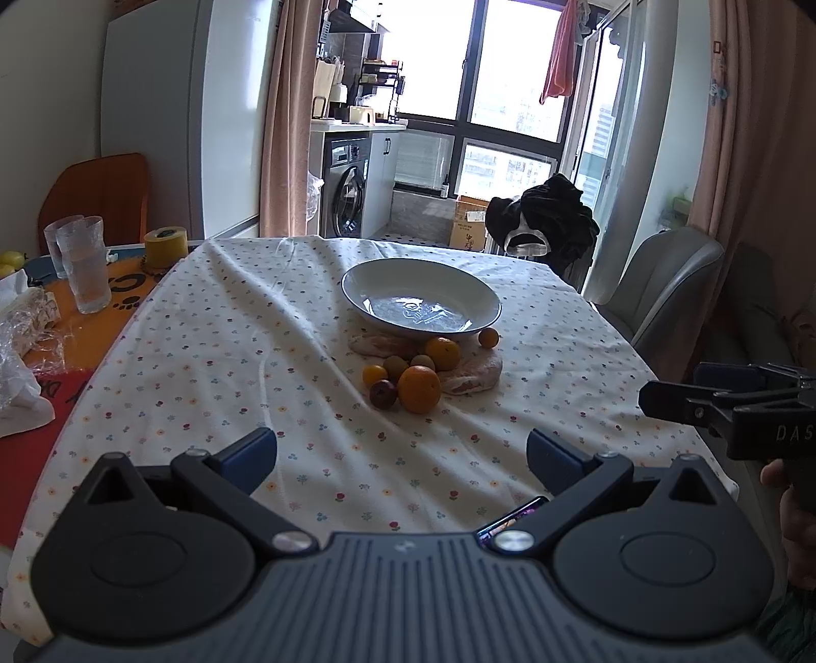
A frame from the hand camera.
Input: If this photo were mirrored by mistake, on which side of the small orange at <417, 387> would the yellow tape roll appear, right or left?
Output: Right.
Input: If the arm adds an item to the left end of the row formed by the small orange at <417, 387> and the yellow tape roll, which one does it go next to, the small orange at <417, 387> or the yellow tape roll?
Output: The yellow tape roll.
Input: If a gradient fades the image to black at its bottom edge, which of the small orange at <417, 387> or the yellow tape roll would be dimmed more?
Output: The small orange.
